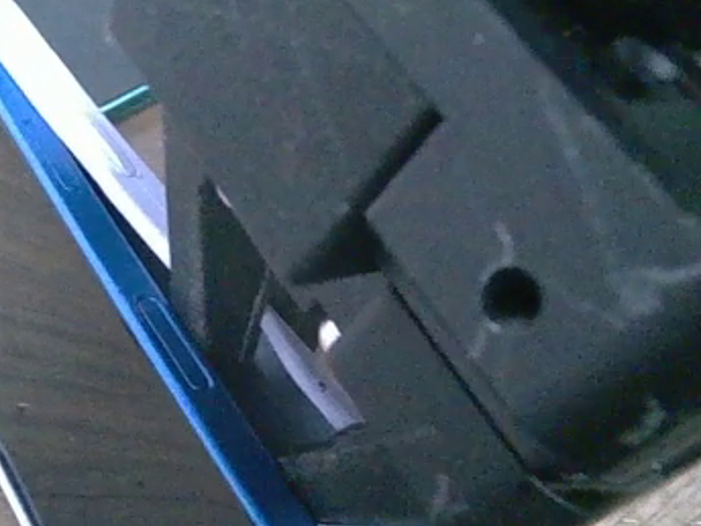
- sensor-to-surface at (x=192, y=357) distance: 4.4 in
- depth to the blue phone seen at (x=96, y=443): 4.8 in
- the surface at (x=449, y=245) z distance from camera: 1.6 in
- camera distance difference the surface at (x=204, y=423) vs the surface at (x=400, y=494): 0.9 in
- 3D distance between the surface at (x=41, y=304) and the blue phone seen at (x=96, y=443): 1.0 in
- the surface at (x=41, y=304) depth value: 5.1 in
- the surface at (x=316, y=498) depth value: 3.8 in
